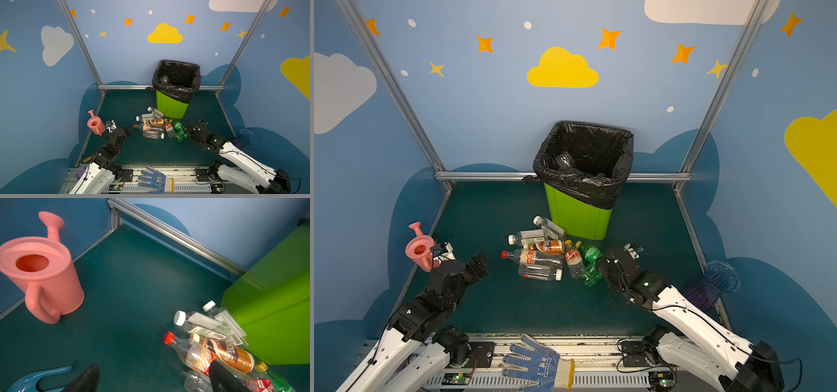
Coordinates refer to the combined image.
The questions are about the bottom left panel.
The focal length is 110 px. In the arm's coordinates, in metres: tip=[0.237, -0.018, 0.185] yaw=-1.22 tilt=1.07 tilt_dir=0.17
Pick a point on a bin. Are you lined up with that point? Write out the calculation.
Bin: pixel (276, 298)
Spot straight below the gripper: (126, 373)
Error right in the image: about 0.302 m
Error up in the image: about 0.133 m
Image right, in the arm's axes = (cos(yaw), sin(yaw)) = (cos(-1.22), sin(-1.22)) = (0.344, -0.939)
Image up, in the arm's axes = (-sin(yaw), cos(yaw)) = (0.939, 0.344)
Move = error right * image right + error up * image up = 0.302 * (0.344, -0.939) + 0.133 * (0.939, 0.344) = (0.229, -0.238) m
Target = tip + move = (0.237, -0.018) + (0.229, -0.238) = (0.466, -0.256) m
Length of the move = sqrt(0.229^2 + (-0.238)^2) = 0.330 m
Lined up (within 0.02 m)? 0.330 >= 0.02, so no
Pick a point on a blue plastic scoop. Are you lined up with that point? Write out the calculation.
Blue plastic scoop: pixel (33, 379)
Spot straight below the gripper: (126, 373)
Error right in the image: about -0.159 m
Error up in the image: about -0.010 m
Image right, in the arm's axes = (cos(yaw), sin(yaw)) = (cos(-1.22), sin(-1.22)) = (0.344, -0.939)
Image up, in the arm's axes = (-sin(yaw), cos(yaw)) = (0.939, 0.344)
Move = error right * image right + error up * image up = -0.159 * (0.344, -0.939) + (-0.010) * (0.939, 0.344) = (-0.064, 0.146) m
Target = tip + move = (0.237, -0.018) + (-0.064, 0.146) = (0.173, 0.128) m
Length of the move = sqrt((-0.064)^2 + 0.146^2) = 0.159 m
Lined up (within 0.02 m)? 0.159 >= 0.02, so no
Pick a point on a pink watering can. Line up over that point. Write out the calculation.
Pink watering can: pixel (42, 273)
Spot straight below the gripper: (126, 373)
Error right in the image: about -0.157 m
Error up in the image: about 0.119 m
Image right, in the arm's axes = (cos(yaw), sin(yaw)) = (cos(-1.22), sin(-1.22)) = (0.344, -0.939)
Image up, in the arm's axes = (-sin(yaw), cos(yaw)) = (0.939, 0.344)
Move = error right * image right + error up * image up = -0.157 * (0.344, -0.939) + 0.119 * (0.939, 0.344) = (0.058, 0.188) m
Target = tip + move = (0.237, -0.018) + (0.058, 0.188) = (0.295, 0.170) m
Length of the move = sqrt(0.058^2 + 0.188^2) = 0.197 m
Lined up to begin with (within 0.02 m)? 0.197 >= 0.02, so no
